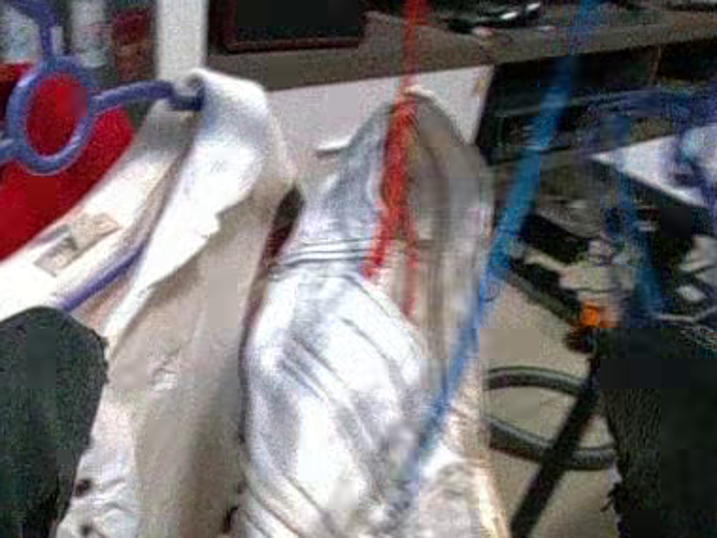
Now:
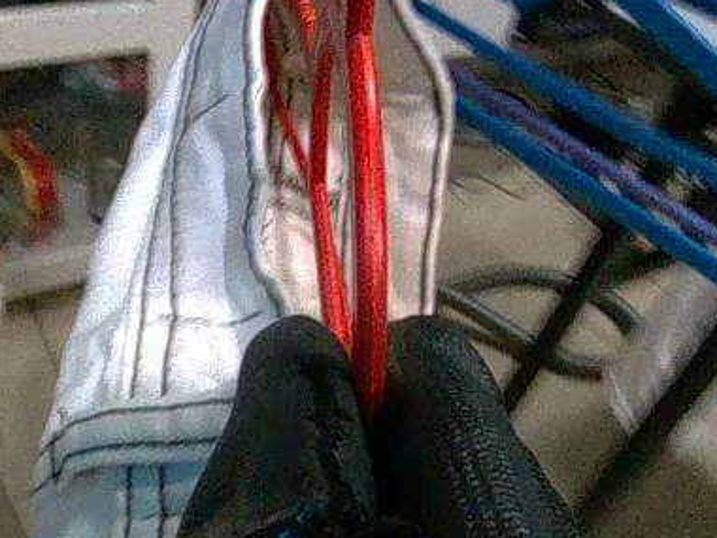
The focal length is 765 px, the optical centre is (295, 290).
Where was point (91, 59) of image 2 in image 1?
hidden
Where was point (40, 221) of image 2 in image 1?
hidden
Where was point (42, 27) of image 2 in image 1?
hidden
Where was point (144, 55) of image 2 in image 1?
hidden
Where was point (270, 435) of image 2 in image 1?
on the gripper
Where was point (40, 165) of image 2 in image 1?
hidden
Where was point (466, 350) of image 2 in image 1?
on the gripper
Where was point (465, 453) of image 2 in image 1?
on the gripper
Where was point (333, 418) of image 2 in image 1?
on the gripper
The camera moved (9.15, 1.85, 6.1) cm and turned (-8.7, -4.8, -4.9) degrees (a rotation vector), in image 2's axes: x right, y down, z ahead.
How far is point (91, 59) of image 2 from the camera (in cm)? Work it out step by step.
Same point in image 1: hidden, so can't triangulate
Depth ≈ 94.8 cm
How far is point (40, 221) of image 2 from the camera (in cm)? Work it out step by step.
Same point in image 1: hidden, so can't triangulate
Depth ≈ 107.0 cm
